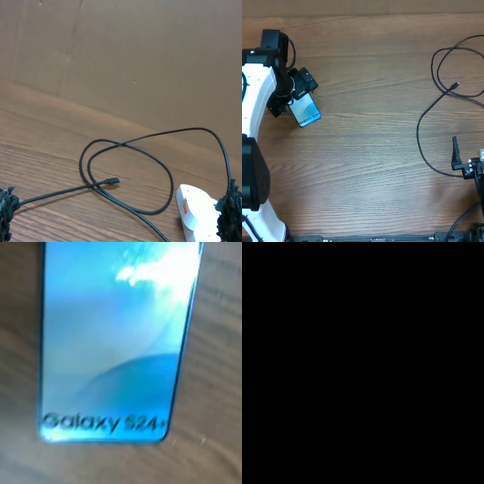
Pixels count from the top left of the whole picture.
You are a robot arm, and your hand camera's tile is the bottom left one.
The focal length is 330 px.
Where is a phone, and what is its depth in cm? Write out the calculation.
Position in the image: (116, 311)
Endpoints: (40, 314), (191, 317)
Apparent size = √((191 - 40)² + (317 - 314)²) = 151 px
Physical size ≈ 7.6 cm
Distance from the camera = focal length × physical size / apparent size = 330 × 7.6 / 151 = 16.6 cm
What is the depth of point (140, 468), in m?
0.21
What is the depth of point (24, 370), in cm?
17.6
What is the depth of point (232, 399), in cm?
20.3
